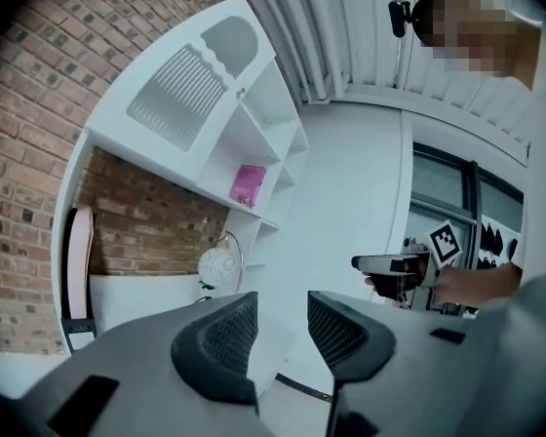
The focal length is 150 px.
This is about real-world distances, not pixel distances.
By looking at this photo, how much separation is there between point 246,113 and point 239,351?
0.640 meters

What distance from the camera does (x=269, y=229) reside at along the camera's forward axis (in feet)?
3.404

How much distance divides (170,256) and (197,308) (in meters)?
0.795

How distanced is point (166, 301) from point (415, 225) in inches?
74.68

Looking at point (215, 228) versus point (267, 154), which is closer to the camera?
point (267, 154)

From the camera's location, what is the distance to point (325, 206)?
109.4cm

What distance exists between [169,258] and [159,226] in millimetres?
188

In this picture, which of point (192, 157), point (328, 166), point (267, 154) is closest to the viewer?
point (192, 157)

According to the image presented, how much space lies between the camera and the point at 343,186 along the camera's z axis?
1.077 m

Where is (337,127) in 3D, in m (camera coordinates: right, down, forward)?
(0.629, -0.909, 1.242)

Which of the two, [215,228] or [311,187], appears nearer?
[215,228]

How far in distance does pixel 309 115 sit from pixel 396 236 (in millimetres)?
1481

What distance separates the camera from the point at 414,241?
211 mm

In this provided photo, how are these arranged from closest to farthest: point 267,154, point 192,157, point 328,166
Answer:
point 192,157 < point 267,154 < point 328,166

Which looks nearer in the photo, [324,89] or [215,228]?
[215,228]

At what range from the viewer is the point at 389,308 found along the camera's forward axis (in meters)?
0.063

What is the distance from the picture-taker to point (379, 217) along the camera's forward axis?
921 mm

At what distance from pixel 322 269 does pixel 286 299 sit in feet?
1.156

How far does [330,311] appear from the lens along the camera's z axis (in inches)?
3.16

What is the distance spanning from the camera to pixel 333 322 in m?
0.075

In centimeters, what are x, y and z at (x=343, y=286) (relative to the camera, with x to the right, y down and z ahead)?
(48.5, 47.3, 89.9)

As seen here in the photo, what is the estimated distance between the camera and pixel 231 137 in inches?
27.00

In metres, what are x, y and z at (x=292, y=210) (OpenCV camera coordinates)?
(0.154, -0.068, 1.185)
